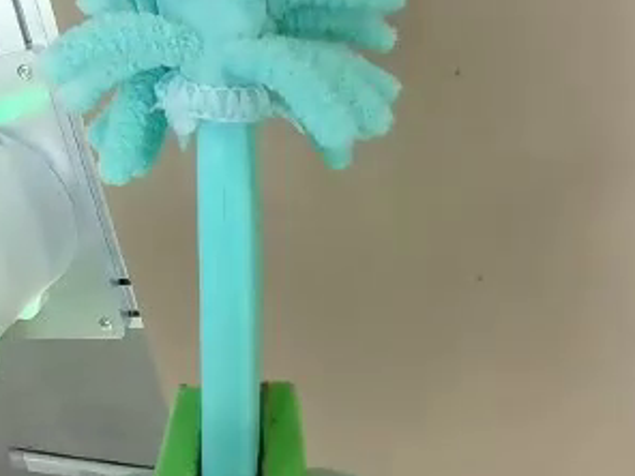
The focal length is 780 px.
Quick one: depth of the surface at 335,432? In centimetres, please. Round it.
43
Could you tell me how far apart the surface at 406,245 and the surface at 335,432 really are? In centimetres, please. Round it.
13
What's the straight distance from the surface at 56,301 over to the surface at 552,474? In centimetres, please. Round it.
39
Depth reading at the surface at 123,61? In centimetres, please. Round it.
11
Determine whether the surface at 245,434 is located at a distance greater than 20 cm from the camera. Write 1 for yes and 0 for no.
0
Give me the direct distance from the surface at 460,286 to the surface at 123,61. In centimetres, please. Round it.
29
